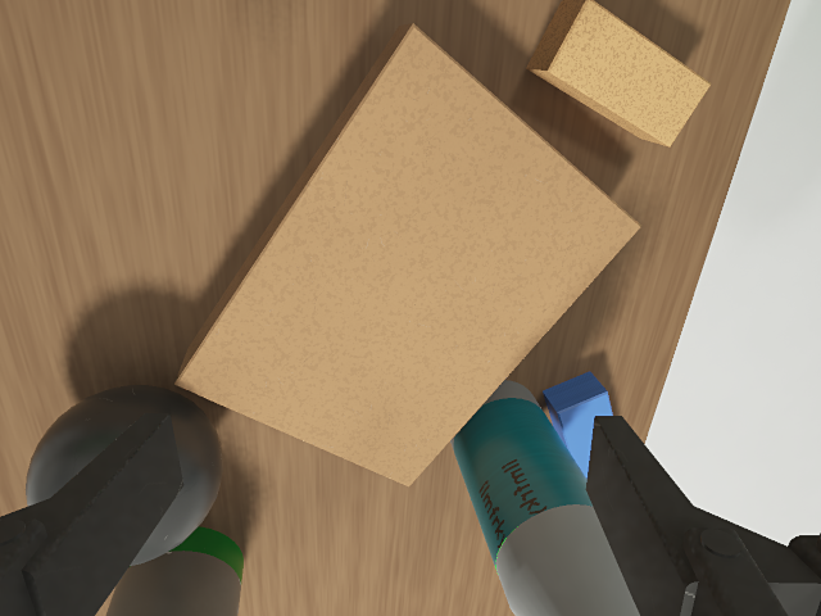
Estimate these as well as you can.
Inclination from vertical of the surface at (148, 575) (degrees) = 0
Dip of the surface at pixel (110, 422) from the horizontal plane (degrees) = 75
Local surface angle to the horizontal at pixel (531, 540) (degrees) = 90
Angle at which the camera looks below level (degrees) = 61
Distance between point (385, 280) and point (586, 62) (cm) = 10.1
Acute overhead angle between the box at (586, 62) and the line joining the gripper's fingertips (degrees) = 28
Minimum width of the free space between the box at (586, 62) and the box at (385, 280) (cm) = 1.8
